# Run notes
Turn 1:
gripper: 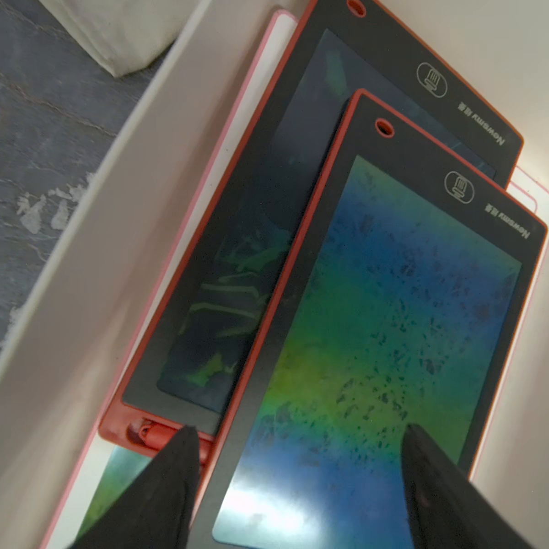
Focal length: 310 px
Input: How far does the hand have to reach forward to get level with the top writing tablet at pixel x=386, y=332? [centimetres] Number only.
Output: 6.3
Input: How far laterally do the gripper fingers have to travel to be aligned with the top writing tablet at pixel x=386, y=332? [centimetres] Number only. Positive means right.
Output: +4.7
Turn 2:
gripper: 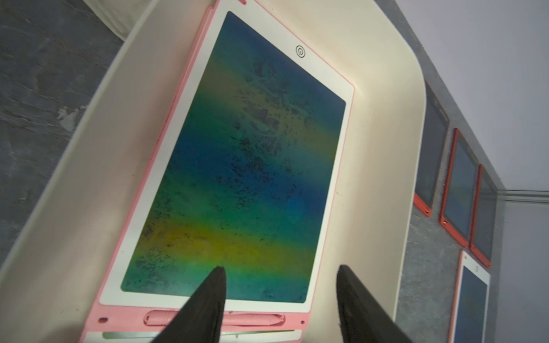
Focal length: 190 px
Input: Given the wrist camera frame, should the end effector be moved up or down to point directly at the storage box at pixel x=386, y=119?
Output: up
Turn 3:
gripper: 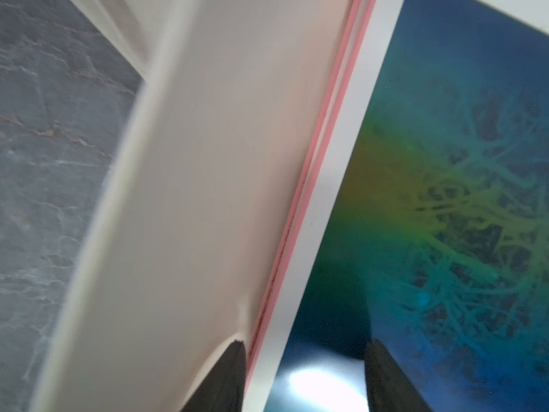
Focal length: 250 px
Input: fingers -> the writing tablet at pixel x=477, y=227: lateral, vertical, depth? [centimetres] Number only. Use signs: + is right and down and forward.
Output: +7.2, -4.0, +2.4
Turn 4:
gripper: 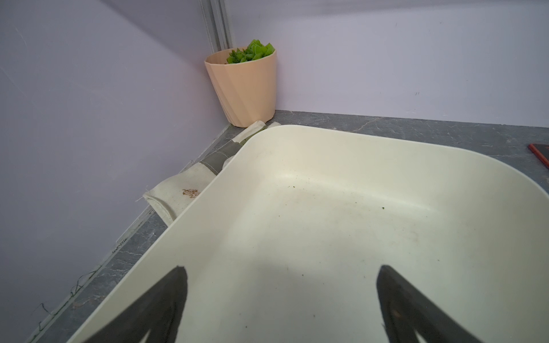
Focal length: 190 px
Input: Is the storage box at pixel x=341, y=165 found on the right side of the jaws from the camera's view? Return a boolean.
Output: True
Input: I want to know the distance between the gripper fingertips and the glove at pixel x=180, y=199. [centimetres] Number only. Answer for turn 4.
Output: 21.0
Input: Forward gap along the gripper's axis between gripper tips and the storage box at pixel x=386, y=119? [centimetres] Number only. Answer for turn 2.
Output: 17.5
